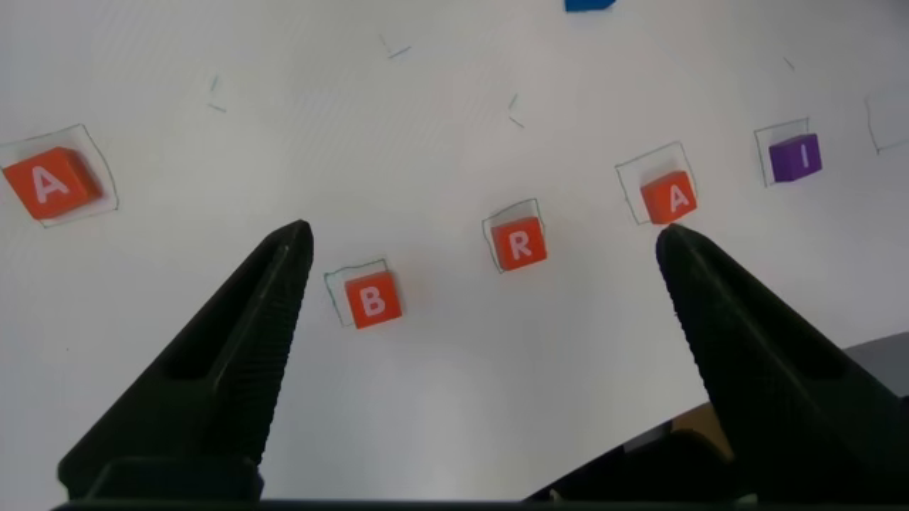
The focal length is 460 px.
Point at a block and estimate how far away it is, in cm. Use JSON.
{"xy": [51, 179], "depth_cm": 24.1}
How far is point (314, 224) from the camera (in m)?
0.287
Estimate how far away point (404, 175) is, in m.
0.295
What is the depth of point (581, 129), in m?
0.318
